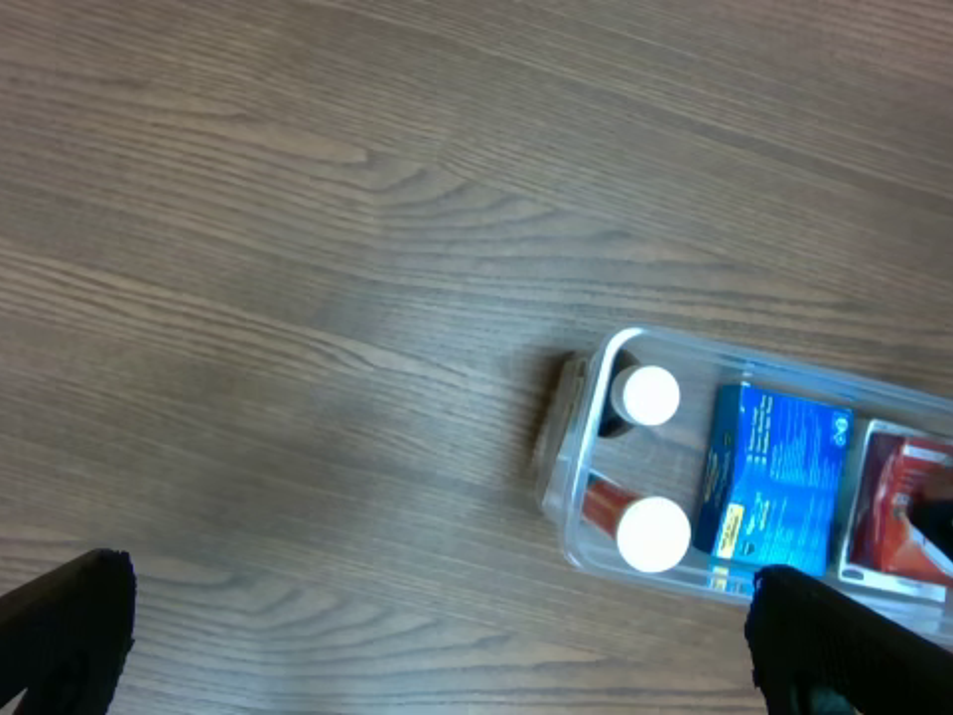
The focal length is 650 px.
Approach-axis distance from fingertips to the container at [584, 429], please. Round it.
21 centimeters
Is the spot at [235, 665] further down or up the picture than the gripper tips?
down
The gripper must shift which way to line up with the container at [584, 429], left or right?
right
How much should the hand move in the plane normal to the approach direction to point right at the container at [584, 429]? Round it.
7 centimeters to the right, then 11 centimeters down
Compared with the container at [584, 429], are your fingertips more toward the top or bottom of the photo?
bottom
